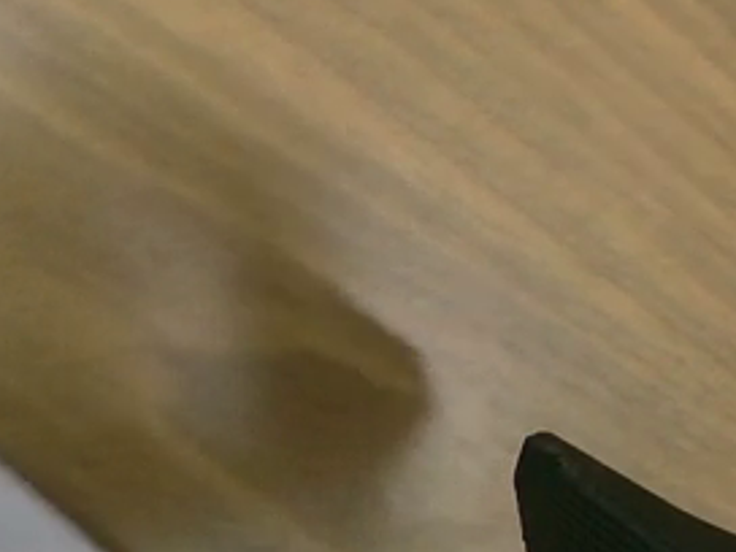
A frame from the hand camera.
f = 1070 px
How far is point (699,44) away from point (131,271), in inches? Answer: 4 inches
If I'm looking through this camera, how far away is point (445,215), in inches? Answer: 7 inches
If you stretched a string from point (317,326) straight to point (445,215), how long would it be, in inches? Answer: 1 inch
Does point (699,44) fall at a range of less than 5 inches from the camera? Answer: no
